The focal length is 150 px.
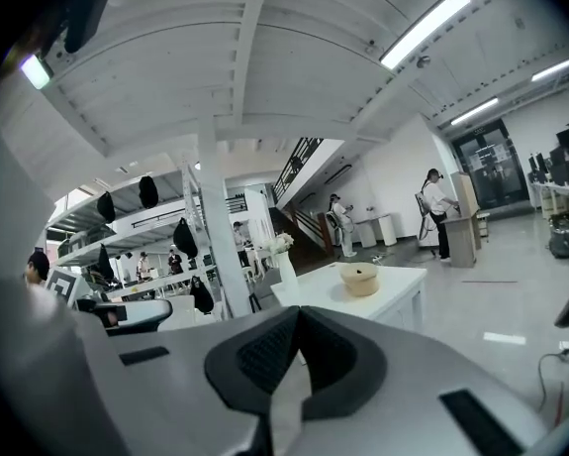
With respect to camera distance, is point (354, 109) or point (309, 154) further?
point (309, 154)

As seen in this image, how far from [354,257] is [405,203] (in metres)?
1.698

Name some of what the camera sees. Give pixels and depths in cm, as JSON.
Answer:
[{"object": "white vase", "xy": [285, 278], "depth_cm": 87.6}, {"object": "table", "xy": [395, 286], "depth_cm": 47.5}, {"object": "box", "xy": [359, 278], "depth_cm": 51.3}]

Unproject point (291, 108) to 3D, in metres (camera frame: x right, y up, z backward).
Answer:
(0.063, 1.740, -1.862)

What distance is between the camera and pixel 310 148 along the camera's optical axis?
159.24 inches

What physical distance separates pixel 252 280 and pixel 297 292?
10.360 feet

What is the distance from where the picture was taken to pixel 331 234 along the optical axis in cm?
416.9

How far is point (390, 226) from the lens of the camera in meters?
2.950

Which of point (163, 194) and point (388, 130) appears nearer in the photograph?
point (163, 194)

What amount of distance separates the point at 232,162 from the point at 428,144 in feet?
23.671

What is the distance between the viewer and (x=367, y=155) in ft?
10.896

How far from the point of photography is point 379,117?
83.47 inches

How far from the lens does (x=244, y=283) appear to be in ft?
4.843

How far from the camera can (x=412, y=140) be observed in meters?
2.200

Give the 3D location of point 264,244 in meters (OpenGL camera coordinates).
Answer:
(-0.117, -0.096, -0.879)

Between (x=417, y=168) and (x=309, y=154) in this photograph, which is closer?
(x=417, y=168)

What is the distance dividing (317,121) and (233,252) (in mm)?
2357

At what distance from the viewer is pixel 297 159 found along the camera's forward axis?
16.426ft
